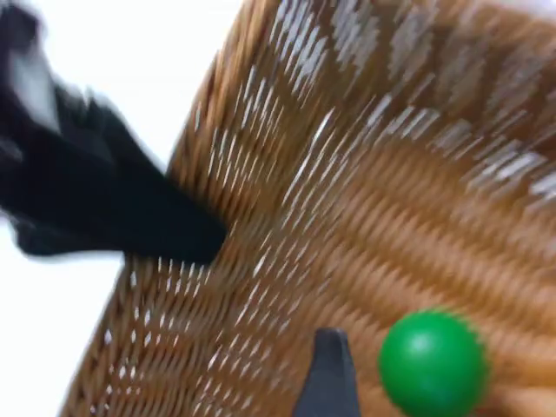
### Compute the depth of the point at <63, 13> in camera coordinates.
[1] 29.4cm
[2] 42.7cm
2

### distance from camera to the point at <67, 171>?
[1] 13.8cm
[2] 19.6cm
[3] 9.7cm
1

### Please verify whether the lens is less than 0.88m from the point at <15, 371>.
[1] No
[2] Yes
2

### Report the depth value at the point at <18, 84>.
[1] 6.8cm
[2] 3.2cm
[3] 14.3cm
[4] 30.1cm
3

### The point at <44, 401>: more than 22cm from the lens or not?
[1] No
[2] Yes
2

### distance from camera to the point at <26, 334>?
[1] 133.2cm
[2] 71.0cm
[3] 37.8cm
3

